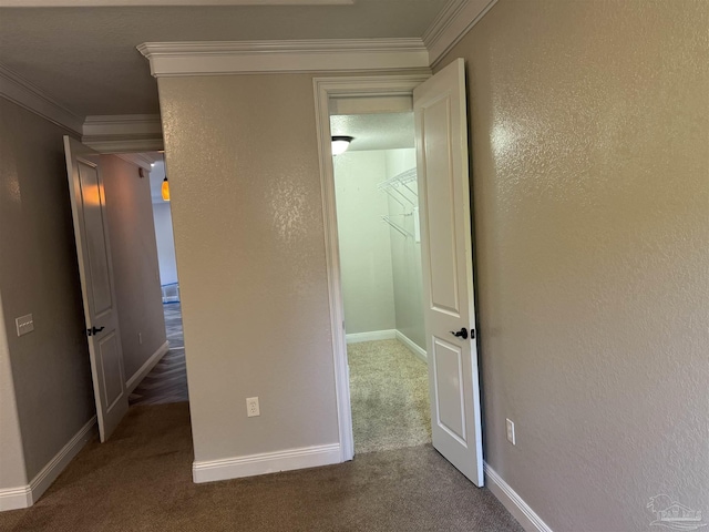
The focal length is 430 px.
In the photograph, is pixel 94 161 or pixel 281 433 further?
pixel 94 161

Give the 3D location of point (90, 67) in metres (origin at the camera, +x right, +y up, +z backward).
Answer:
(-1.51, 1.13, -2.44)

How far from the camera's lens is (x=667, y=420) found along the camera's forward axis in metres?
1.17

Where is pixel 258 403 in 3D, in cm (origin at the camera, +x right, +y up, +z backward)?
(-57, -82, -253)

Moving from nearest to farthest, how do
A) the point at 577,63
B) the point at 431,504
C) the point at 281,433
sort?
the point at 577,63, the point at 431,504, the point at 281,433

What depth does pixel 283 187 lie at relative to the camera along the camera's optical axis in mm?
2449

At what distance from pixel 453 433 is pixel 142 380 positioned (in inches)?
134

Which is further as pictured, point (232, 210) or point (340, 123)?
point (340, 123)

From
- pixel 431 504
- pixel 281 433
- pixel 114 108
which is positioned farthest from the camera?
pixel 114 108

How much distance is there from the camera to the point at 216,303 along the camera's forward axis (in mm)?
2455

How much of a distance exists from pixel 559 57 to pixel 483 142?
22.5 inches

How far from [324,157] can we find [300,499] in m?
1.87

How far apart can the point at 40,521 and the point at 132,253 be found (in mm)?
2787

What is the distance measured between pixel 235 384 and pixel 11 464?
1.25 metres

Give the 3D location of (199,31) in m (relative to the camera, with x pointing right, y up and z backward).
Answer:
(-0.77, 1.17, -2.14)

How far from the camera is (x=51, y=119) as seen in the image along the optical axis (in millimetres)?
2979

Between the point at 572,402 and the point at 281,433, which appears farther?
the point at 281,433

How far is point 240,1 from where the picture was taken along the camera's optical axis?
1.89 meters

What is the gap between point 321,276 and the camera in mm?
2523

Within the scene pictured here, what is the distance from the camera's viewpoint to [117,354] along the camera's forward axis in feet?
11.5

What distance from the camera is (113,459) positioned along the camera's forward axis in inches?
111

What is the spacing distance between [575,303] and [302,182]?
1.56m

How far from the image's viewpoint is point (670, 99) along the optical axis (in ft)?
3.57
